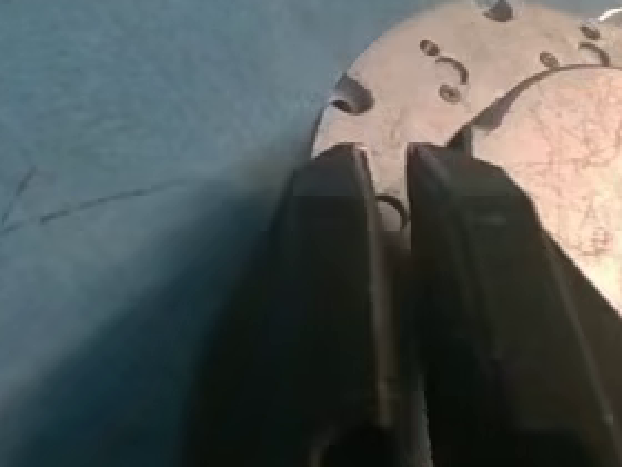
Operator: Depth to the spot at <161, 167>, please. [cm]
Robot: 13.6 centimetres
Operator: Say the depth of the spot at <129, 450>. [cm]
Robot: 11.1 centimetres
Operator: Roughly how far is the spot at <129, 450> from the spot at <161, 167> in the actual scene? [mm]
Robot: 45 millimetres
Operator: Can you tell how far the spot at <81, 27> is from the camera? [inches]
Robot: 5.6 inches
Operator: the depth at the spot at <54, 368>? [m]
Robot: 0.111 metres
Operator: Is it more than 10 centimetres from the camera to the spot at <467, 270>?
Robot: No
